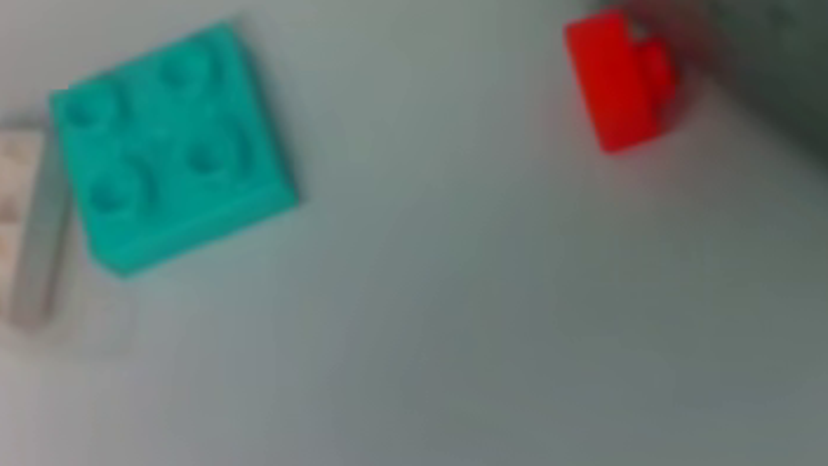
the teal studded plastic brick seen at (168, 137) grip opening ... 0.032 m
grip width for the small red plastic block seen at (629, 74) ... 0.015 m
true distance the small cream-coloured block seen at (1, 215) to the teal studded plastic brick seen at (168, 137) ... 0.029 m
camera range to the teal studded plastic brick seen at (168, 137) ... 0.226 m
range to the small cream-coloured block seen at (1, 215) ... 0.227 m
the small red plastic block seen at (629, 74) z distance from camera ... 0.213 m
